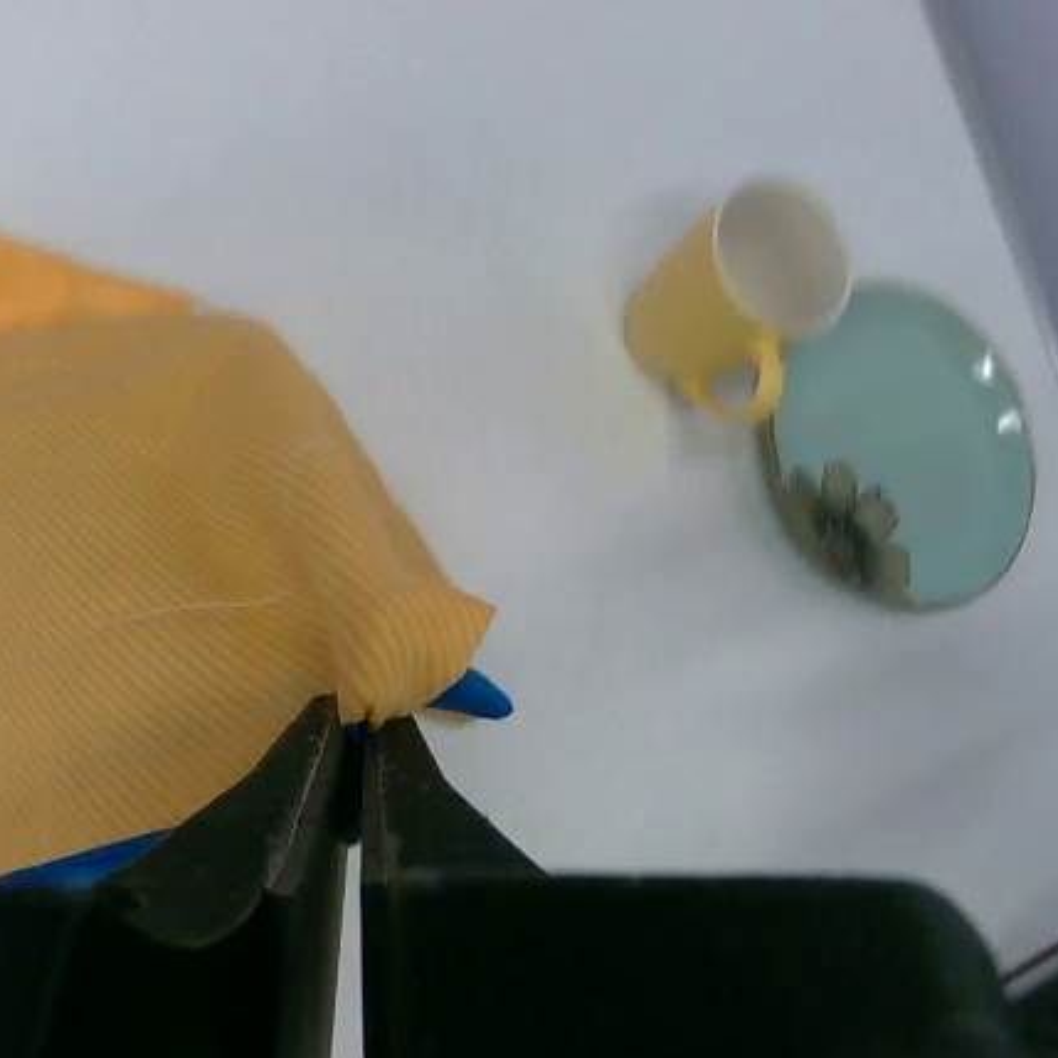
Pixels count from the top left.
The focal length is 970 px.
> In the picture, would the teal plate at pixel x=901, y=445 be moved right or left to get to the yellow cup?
left
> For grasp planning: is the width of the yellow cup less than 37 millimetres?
nope
